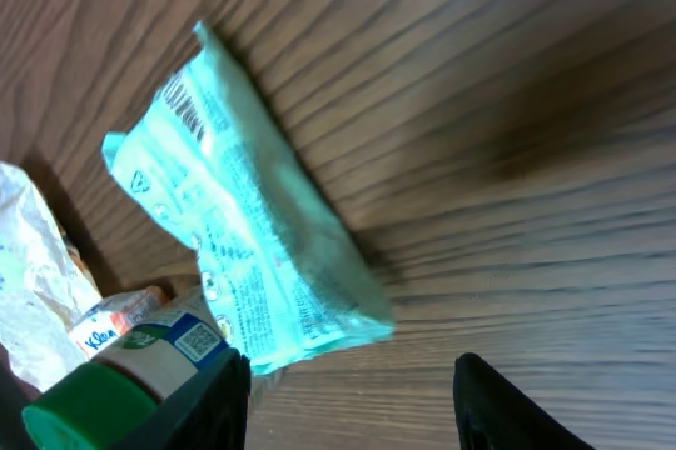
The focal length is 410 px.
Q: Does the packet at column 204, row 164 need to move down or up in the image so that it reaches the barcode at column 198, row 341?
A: down
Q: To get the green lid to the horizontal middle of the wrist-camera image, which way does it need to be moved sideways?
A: right
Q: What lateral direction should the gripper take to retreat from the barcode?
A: right
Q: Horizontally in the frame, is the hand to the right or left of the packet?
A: right
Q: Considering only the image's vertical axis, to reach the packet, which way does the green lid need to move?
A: up
